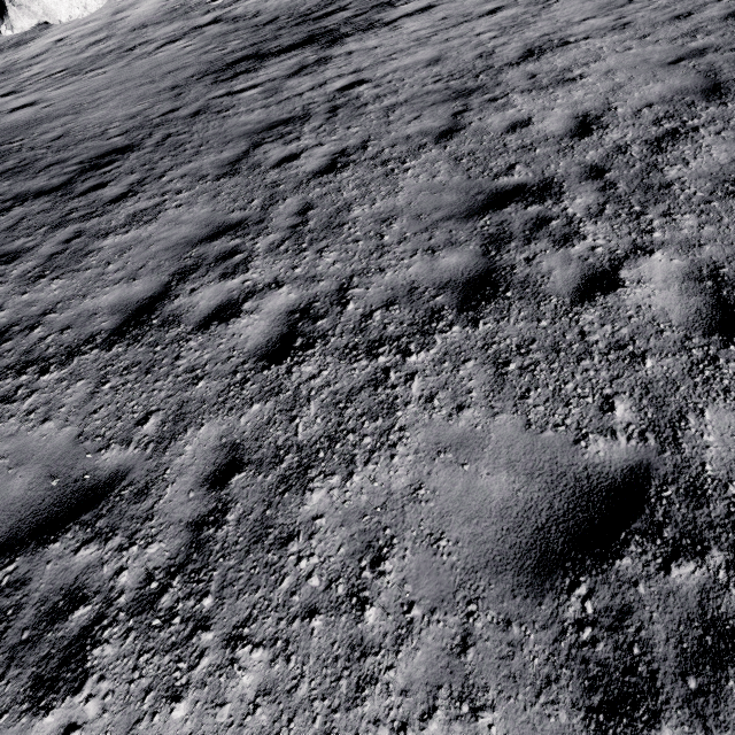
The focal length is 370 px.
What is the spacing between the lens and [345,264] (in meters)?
4.61

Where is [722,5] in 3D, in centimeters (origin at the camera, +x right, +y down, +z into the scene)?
(772, -787, 798)

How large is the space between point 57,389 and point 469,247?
4.91 m

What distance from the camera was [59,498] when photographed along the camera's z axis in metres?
3.16

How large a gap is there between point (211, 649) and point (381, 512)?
1361 mm

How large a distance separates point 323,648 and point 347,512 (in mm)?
808

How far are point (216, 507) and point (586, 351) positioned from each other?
3389 mm

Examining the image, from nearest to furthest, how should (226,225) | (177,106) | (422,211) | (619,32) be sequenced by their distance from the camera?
(422,211), (226,225), (619,32), (177,106)

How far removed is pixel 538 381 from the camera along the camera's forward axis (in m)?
3.15

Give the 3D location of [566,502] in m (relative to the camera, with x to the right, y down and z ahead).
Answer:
(1.38, 0.93, 2.54)

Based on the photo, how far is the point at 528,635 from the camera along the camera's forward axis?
2.14m

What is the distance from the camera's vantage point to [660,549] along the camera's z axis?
2.29 meters

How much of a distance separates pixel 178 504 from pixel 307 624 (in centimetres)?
140

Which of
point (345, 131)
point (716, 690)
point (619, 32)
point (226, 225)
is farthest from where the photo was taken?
point (619, 32)

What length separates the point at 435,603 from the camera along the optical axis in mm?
2307

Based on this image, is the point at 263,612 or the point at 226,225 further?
the point at 226,225

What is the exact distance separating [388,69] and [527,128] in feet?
16.8

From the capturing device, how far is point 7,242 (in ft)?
21.5

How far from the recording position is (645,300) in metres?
3.51

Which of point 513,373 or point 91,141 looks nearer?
point 513,373

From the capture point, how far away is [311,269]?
15.3 ft

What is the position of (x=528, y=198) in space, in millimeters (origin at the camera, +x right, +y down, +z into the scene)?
(2140, -2247, 4875)

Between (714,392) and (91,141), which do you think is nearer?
(714,392)
